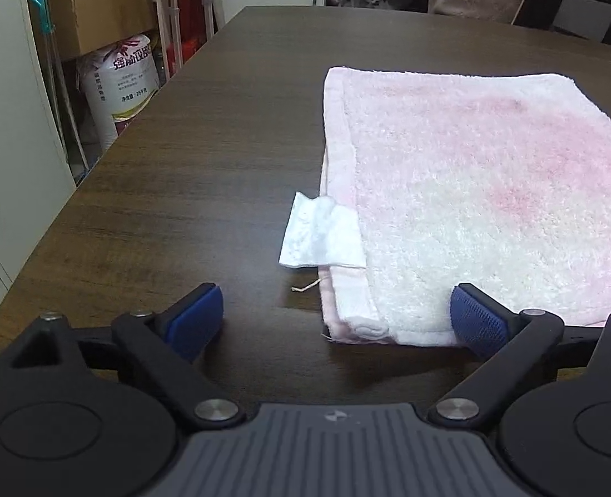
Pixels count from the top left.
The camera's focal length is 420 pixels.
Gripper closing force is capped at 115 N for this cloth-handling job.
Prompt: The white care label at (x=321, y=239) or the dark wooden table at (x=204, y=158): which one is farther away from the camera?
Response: The dark wooden table

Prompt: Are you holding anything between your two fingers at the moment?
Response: No, nothing is gripped.

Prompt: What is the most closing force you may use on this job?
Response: 115 N

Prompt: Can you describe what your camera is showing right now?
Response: A pale pink and white towel lies on a dark brown wooden table, with a small white tag or piece of cloth at its left edge. The black gripper with two blue-padded fingers is at the bottom of the view. In the background on the left there is a cardboard box and a white sack with printing on it.

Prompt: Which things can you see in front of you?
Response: Towel, white tag, wooden table, printed sack, cardboard box, gripper fingers.

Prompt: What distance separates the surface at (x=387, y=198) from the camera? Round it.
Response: 20 centimeters

